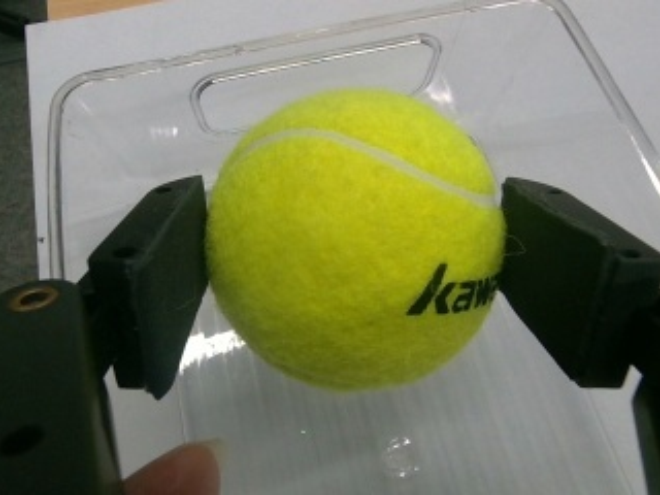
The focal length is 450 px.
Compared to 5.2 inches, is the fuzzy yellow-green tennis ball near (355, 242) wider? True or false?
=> false
